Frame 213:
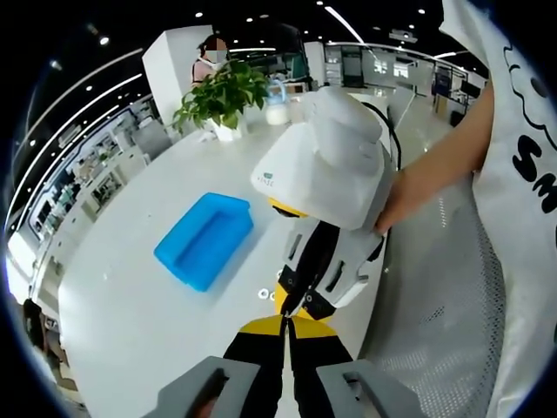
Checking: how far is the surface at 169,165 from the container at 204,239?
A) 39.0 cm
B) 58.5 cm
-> B
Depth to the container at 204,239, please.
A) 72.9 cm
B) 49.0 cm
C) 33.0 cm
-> C
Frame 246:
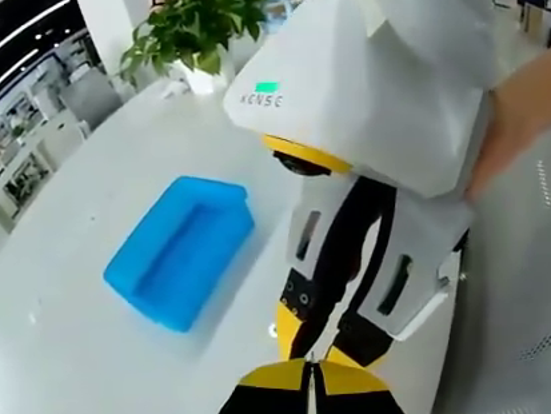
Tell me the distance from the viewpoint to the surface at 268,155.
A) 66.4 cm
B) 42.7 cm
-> B
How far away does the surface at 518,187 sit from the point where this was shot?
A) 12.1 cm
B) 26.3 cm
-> B
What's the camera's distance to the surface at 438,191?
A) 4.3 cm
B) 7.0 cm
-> B
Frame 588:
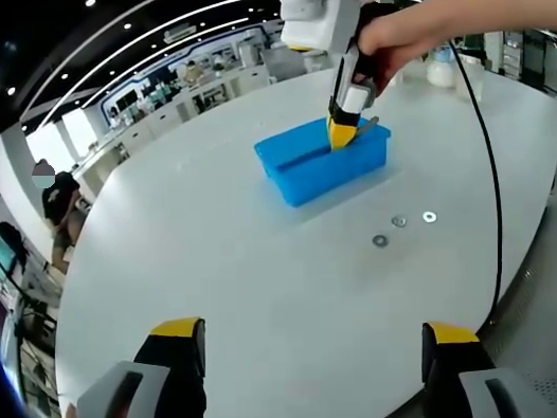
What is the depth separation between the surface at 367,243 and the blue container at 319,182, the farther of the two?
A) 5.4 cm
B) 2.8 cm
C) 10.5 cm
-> A
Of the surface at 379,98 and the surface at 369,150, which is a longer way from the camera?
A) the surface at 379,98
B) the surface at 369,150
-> A
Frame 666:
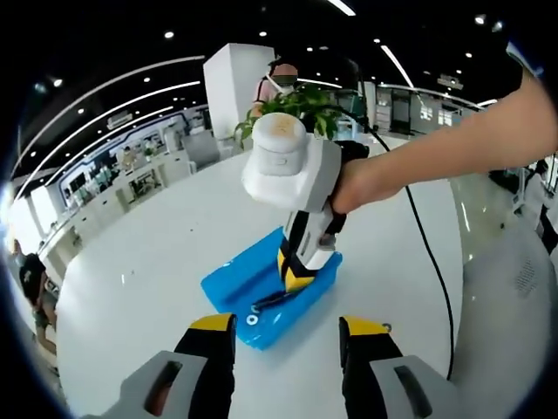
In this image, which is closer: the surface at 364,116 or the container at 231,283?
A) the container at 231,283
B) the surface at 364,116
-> A
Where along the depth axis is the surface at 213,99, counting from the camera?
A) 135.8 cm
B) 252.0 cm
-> B
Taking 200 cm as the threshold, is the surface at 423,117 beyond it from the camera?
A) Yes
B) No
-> A
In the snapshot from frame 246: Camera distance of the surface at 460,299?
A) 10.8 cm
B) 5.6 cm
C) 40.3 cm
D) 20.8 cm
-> D
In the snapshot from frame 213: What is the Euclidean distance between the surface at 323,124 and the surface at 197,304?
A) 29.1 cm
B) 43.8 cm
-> A
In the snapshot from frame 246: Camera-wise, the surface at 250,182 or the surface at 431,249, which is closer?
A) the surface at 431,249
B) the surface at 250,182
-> A
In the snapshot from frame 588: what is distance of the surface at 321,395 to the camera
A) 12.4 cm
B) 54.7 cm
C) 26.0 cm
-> A
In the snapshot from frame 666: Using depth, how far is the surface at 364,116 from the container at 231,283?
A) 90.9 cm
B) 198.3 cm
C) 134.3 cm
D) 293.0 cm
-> B
